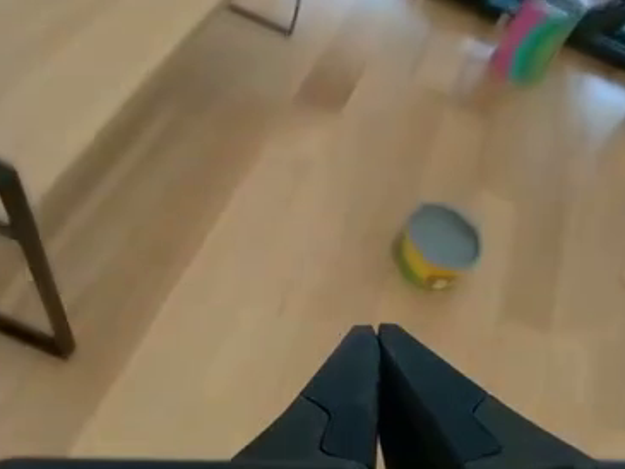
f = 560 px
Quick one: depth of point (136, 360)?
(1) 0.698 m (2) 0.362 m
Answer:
(2)
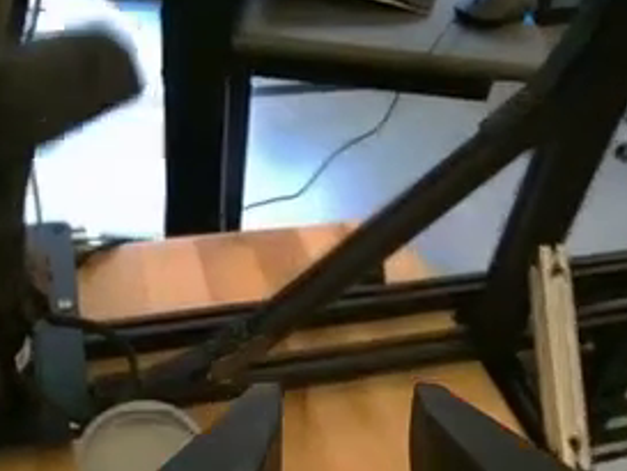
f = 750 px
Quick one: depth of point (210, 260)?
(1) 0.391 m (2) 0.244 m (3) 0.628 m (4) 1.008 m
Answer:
(3)
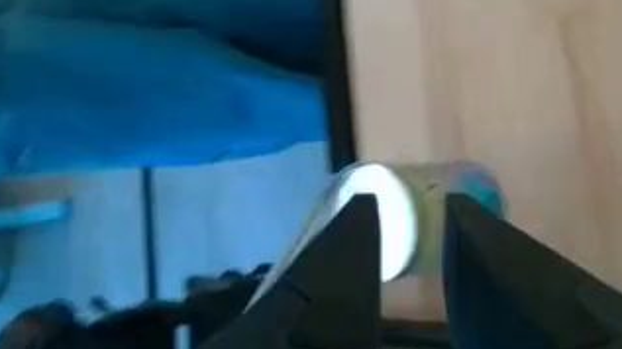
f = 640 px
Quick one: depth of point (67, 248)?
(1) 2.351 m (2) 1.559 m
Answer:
(1)
